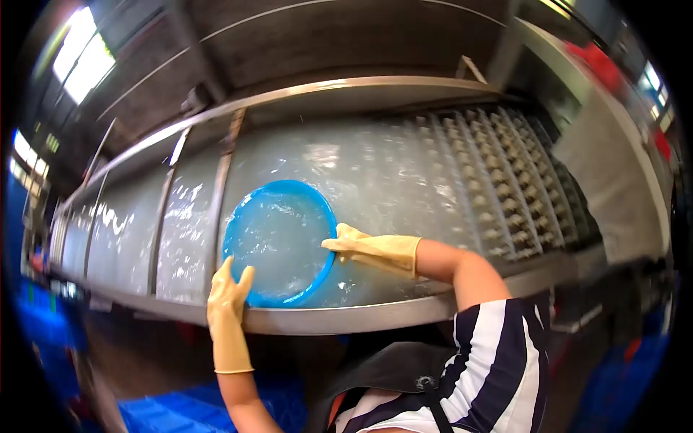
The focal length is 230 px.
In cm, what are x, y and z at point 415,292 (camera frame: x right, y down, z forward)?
(16.6, 18.5, 52.6)

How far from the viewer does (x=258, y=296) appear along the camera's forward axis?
1.855 feet

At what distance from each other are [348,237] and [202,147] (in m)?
0.719

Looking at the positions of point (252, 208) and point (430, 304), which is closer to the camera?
point (430, 304)

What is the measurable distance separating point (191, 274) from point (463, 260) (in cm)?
79.4

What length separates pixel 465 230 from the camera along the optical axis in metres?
0.580

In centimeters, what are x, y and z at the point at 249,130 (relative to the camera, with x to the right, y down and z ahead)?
(-41.1, -36.5, 81.3)

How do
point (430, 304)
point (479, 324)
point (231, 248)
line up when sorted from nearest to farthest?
1. point (479, 324)
2. point (430, 304)
3. point (231, 248)

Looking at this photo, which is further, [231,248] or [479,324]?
[231,248]

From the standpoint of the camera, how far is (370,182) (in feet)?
2.130

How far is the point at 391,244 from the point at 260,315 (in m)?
0.317

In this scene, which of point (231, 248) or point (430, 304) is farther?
point (231, 248)

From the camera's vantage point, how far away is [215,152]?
2.430 feet

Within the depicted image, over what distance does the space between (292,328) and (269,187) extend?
42.7cm

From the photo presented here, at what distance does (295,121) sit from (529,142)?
921mm

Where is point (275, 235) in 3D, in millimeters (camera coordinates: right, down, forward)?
(-210, 47, 616)

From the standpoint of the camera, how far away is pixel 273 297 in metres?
0.556

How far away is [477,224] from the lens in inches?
22.78

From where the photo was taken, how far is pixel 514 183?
1.929ft

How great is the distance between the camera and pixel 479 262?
0.319 meters

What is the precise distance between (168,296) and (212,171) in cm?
51.3

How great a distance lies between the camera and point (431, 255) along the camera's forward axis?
37.7 centimetres

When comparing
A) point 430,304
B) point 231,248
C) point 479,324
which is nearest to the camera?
point 479,324
